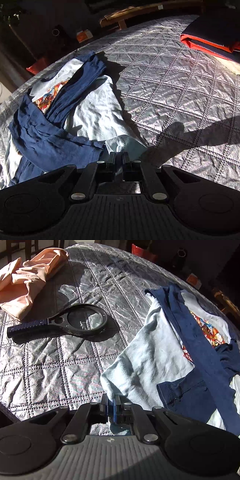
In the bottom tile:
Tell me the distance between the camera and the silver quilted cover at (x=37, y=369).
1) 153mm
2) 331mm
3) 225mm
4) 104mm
1
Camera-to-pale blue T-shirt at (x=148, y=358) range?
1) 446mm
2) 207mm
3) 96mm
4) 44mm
2
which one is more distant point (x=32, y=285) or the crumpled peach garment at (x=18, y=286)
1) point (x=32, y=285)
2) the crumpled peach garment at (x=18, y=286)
2
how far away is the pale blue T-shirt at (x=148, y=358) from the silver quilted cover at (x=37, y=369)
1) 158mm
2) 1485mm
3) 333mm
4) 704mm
1
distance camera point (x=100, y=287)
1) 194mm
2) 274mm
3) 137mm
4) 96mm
2
